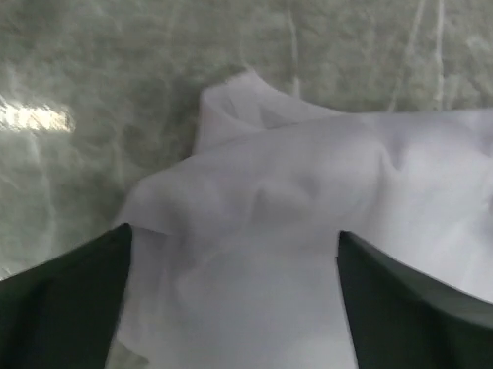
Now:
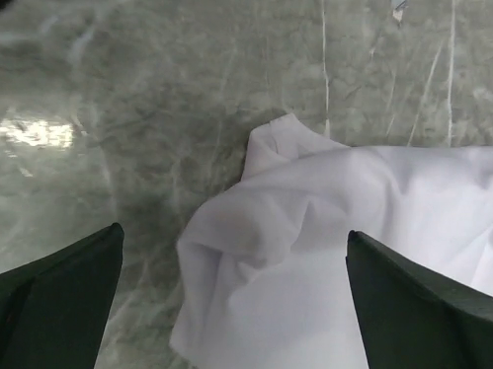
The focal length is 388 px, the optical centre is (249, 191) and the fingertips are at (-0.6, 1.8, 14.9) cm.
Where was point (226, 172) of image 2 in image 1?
[178, 141]
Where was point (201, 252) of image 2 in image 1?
[143, 235]
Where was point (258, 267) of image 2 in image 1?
[210, 248]
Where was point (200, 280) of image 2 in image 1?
[144, 265]
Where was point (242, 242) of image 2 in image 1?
[193, 224]
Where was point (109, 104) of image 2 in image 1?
[30, 65]
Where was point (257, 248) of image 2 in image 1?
[211, 230]
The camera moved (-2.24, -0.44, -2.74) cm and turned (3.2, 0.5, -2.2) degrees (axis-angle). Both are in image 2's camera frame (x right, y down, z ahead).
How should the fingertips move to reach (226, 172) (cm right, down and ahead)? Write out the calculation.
Same point in image 1: (178, 141)
Lens distortion: small
Without the rotation = (178, 141) rotated by (-3.2, -0.5, 2.2) degrees = (176, 160)
Parallax in x = 176 - 226 = -50 px
Pixels from centre = 176 - 249 = -73 px
Depth = (focal length × move right - pixels from centre × move ahead) / parallax = (388 × (-2.24) - (-73) × (-2.74)) / (-50) = (-869.12 - 200.02) / (-50) = -1069.14 / (-50) = 21.4 cm
Right of the camera = (x - centre x) × depth / focal length = (226 - 249) × 21.4 / 388 = -1.3 cm
Down from the camera = (y - centre y) × depth / focal length = (172 - 191) × 21.4 / 388 = -1.0 cm
Offset = (right, down, depth) - fingertips = (-1.3, -1.0, 21.4) - (-0.6, 1.8, 14.9) = (-0.7, -2.8, 6.5) cm
Between the fingers? no
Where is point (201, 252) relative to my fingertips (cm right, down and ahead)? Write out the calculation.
Same point in image 1: (143, 235)
Lens distortion: small
Without the rotation = (143, 235) rotated by (-3.2, -0.5, 2.2) degrees = (136, 253)
Parallax in x = 136 - 201 = -65 px
Pixels from centre = 136 - 249 = -113 px
Depth = (focal length × move right - pixels from centre × move ahead) / parallax = (388 × (-2.24) - (-113) × (-2.74)) / (-65) = (-869.12 - 309.62) / (-65) = -1178.74 / (-65) = 18.1 cm
Right of the camera = (x - centre x) × depth / focal length = (201 - 249) × 18.1 / 388 = -2.2 cm
Down from the camera = (y - centre y) × depth / focal length = (252 - 191) × 18.1 / 388 = 2.8 cm
Offset = (right, down, depth) - fingertips = (-2.2, 2.8, 18.1) - (-0.6, 1.8, 14.9) = (-1.6, 1.0, 3.2) cm
Between the fingers? no
